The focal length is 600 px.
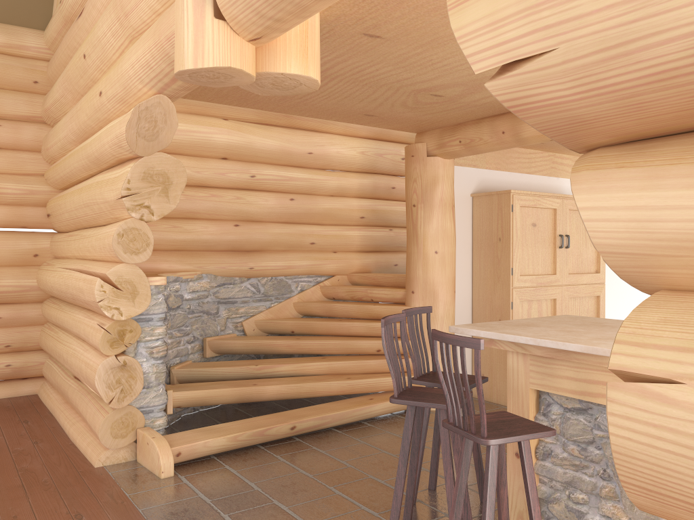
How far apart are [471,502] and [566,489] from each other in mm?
989

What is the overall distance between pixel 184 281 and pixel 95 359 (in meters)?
1.53

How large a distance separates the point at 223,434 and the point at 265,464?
44cm

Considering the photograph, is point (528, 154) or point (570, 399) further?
point (528, 154)

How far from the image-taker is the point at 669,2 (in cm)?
103

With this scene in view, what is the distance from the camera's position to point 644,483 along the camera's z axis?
1118 mm

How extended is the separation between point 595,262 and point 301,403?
4055mm

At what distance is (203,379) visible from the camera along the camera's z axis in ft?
19.7

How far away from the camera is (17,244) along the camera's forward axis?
7159 mm

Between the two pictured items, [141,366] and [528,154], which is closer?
[141,366]

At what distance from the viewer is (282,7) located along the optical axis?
8.44 feet

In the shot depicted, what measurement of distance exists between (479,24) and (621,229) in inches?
21.9

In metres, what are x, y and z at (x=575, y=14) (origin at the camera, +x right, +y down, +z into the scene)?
(0.44, -0.48, 1.17)

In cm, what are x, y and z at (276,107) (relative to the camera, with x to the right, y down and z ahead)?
(-64, -139, 551)

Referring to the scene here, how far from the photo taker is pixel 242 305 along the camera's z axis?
691cm

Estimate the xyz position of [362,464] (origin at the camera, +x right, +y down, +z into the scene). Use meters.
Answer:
(0.13, 1.65, 4.85)

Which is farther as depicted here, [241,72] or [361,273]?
[361,273]

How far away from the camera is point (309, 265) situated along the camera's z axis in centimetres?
725

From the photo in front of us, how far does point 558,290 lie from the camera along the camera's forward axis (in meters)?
7.09

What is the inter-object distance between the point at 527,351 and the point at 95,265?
12.2ft

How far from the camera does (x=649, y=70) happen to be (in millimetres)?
1095

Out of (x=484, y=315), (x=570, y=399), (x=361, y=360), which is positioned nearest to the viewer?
(x=570, y=399)

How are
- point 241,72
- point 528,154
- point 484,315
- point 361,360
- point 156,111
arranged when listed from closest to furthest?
1. point 241,72
2. point 156,111
3. point 361,360
4. point 484,315
5. point 528,154
